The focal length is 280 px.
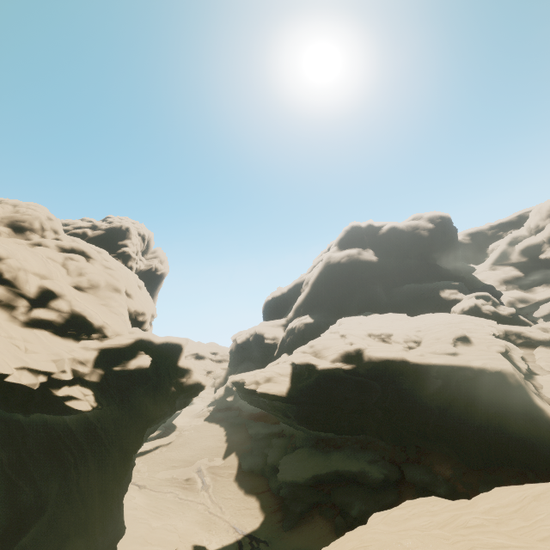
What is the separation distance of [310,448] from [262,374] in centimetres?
1413

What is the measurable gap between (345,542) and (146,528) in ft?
94.8

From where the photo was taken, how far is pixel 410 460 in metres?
30.1

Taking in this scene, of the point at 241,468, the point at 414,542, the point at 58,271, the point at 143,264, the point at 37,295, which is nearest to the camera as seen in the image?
the point at 414,542

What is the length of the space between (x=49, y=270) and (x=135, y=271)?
110ft

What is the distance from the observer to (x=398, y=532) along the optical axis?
12047 millimetres

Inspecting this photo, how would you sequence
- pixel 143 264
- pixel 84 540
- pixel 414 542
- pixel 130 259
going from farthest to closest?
pixel 143 264 → pixel 130 259 → pixel 84 540 → pixel 414 542

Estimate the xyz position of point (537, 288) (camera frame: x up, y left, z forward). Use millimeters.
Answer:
(-3454, -68081, 71312)

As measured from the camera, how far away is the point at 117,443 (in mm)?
21562

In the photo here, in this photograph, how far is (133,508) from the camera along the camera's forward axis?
3294 centimetres

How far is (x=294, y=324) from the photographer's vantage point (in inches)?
2502

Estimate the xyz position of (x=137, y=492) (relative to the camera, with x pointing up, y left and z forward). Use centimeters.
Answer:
(-3097, 1949, 3909)

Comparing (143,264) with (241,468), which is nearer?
(241,468)

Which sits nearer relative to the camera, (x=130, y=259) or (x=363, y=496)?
(x=363, y=496)

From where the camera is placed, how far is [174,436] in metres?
53.8

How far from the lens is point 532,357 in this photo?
3431cm

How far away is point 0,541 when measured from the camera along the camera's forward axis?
14617 millimetres

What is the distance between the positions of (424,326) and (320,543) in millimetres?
27431

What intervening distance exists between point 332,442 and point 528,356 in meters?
27.8

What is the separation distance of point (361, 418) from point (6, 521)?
30.6 meters

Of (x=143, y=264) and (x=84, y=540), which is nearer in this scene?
(x=84, y=540)

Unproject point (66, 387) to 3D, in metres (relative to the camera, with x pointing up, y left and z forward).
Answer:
(-8.01, 14.88, 19.64)

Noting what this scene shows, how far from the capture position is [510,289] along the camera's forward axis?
244 ft
